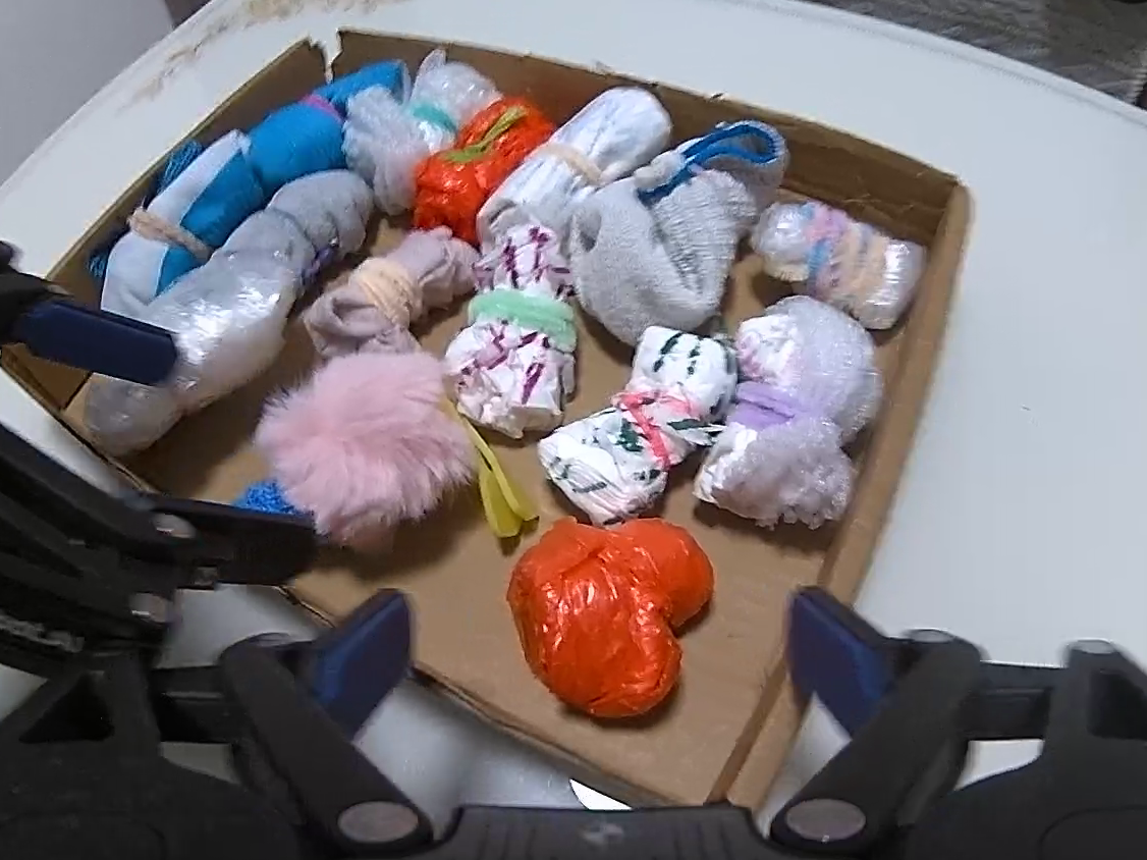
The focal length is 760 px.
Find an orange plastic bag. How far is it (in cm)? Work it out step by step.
Location: (596, 597)
Edge pixels: (563, 701), (638, 520)
Size in the image = √((638 - 563)² + (701 - 520)²) = 196 px
Physical size ≈ 4.7 cm
Distance from the camera = focal length × physical size / size in the image = 760 × 4.7 / 196 = 18.2 cm
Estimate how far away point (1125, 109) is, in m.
0.315
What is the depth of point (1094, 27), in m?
0.693
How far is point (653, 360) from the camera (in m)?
0.208
